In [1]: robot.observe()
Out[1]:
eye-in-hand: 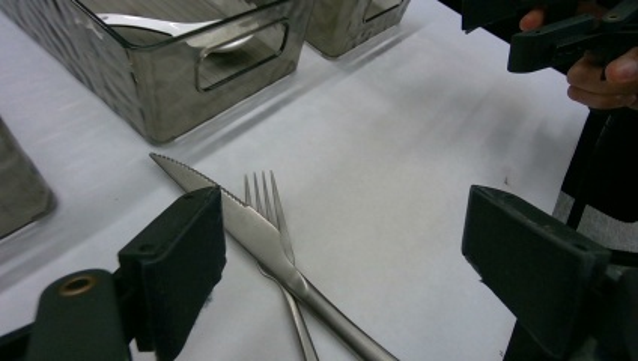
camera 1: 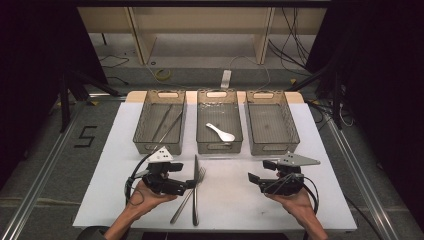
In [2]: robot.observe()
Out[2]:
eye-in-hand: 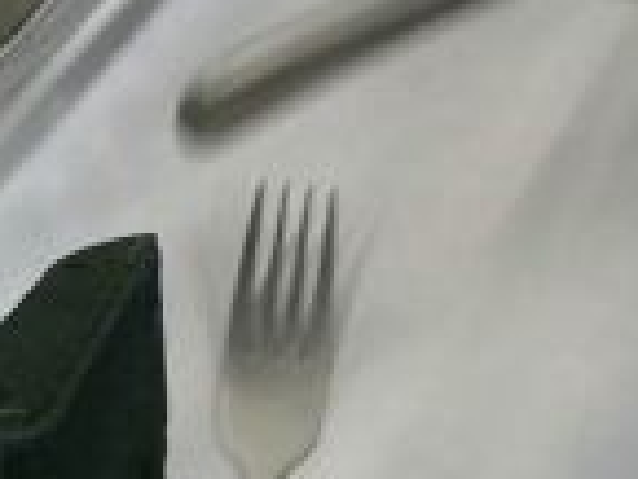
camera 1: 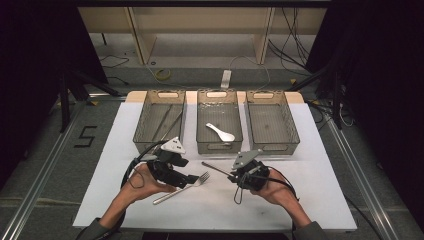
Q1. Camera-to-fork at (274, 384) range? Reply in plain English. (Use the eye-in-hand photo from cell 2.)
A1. 219 millimetres or so.

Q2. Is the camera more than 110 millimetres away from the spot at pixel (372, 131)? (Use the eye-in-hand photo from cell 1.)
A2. yes

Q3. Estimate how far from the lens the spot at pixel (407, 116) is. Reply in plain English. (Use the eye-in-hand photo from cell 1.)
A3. The depth is 304 millimetres.

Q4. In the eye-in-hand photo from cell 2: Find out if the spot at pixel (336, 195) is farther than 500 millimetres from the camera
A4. no

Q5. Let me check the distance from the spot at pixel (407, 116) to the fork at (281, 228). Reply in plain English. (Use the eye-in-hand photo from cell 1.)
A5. The distance is about 169 millimetres.

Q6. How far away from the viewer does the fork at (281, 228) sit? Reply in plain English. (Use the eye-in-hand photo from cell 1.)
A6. Somewhere near 207 millimetres.

